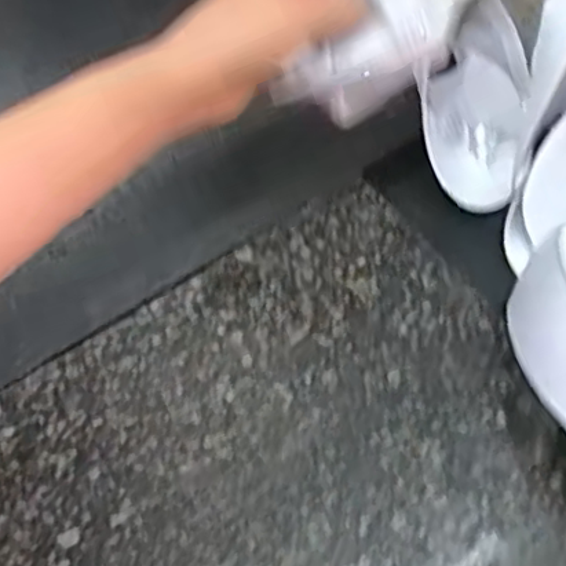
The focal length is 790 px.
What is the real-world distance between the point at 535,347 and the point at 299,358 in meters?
0.14

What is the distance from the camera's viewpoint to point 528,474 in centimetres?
44.8

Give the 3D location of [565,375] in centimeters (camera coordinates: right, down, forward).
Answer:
(14.4, 4.6, 41.1)

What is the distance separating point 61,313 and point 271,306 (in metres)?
0.13

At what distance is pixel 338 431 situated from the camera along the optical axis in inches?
18.06

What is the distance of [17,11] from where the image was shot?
655 mm

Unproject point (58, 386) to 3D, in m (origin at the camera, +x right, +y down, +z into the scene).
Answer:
(-0.131, 0.059, 0.469)

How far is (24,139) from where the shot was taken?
356mm

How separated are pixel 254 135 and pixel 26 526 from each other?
289mm

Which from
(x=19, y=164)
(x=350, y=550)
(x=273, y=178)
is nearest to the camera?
(x=19, y=164)

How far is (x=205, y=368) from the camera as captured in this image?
1.564 feet

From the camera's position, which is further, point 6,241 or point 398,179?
point 398,179

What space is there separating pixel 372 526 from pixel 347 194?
8.51 inches

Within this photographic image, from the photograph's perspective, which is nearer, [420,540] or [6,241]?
[6,241]

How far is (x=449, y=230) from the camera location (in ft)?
1.75

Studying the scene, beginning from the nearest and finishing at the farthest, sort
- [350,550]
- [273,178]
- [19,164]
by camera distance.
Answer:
[19,164] → [350,550] → [273,178]

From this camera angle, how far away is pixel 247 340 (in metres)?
0.49

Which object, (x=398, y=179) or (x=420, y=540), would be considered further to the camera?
(x=398, y=179)

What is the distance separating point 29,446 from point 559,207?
0.35 meters

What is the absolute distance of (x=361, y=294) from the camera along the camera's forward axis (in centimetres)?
50.4

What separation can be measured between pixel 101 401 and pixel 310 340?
0.419 ft

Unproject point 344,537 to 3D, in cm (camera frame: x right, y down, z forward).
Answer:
(3.2, 13.1, 43.2)

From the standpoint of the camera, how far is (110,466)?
447 millimetres
